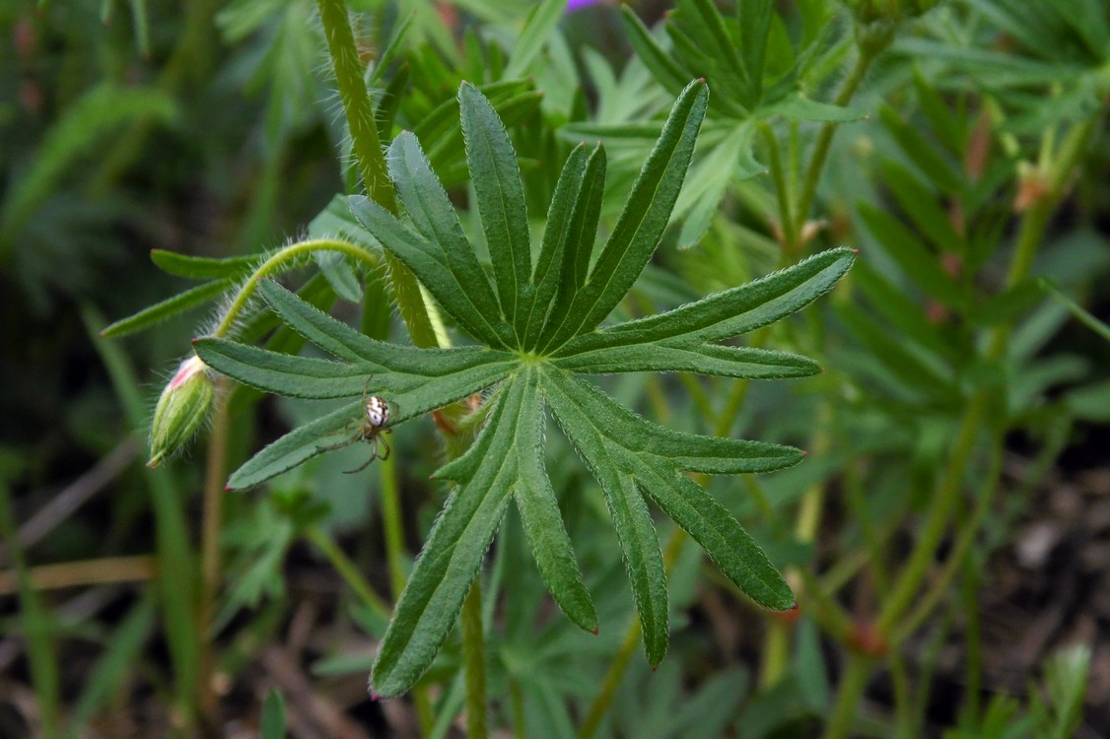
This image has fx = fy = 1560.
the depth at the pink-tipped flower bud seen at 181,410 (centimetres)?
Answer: 14.3
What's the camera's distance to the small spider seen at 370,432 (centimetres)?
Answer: 13.3
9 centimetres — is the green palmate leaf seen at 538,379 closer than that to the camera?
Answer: nope
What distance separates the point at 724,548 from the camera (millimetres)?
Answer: 128
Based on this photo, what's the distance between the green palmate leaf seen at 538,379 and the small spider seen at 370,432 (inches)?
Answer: 0.6
